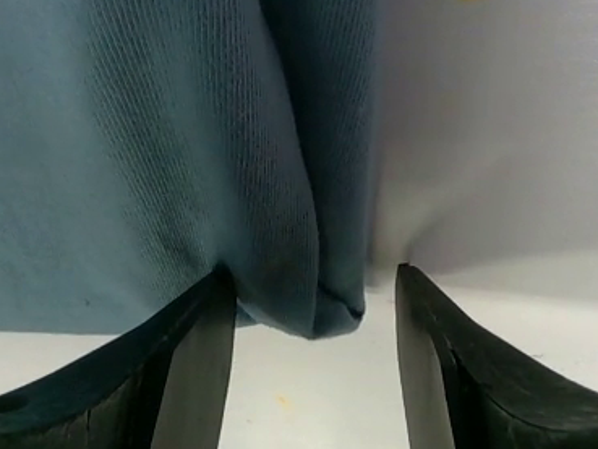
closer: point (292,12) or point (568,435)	point (568,435)
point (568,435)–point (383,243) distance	0.103 m
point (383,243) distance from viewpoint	0.143 m
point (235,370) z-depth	0.222 m
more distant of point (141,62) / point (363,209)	point (363,209)
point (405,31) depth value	0.095 m
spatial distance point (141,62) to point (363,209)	0.052 m
